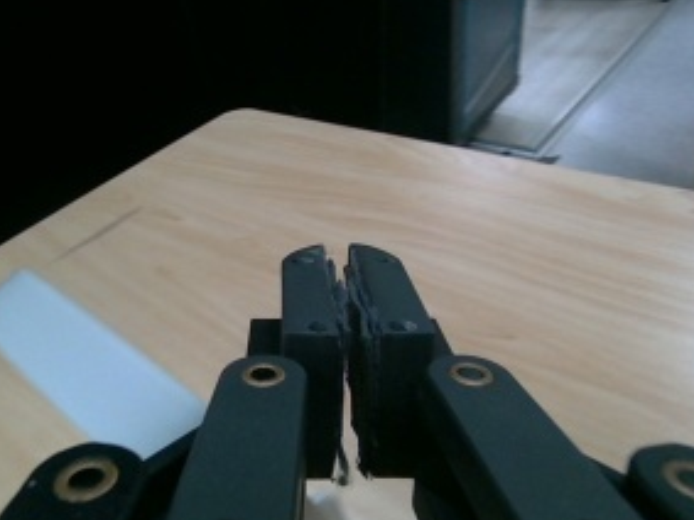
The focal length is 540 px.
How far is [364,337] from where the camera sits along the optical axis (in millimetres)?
85

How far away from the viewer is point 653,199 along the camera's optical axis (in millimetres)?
383

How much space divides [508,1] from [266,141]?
1464mm

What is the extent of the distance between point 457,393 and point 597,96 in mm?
2066

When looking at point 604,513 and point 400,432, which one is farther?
point 400,432

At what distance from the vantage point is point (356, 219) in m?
0.404

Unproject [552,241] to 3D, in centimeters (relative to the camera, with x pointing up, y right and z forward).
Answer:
(1.2, 13.2, 35.9)

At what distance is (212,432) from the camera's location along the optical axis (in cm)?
5.9

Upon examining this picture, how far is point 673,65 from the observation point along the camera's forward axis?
1.998 meters

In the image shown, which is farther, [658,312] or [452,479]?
[658,312]

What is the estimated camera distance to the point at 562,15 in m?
2.552

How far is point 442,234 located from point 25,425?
0.940 feet

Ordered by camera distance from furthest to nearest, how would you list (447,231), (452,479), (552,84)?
(552,84) → (447,231) → (452,479)

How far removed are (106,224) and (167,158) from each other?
0.372 feet

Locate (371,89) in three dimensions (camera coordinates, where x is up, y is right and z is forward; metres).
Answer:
(0.423, 0.058, 1.337)

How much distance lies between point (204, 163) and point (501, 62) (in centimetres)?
154.7

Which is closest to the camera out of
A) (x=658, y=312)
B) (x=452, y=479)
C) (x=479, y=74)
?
(x=452, y=479)

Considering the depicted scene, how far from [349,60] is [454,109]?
1.067 ft

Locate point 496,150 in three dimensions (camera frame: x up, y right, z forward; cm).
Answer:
(33.0, 44.7, 166.2)

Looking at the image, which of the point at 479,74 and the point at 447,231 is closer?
the point at 447,231

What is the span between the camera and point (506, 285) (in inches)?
13.07

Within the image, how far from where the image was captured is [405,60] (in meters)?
1.338

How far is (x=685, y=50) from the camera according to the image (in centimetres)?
208.7
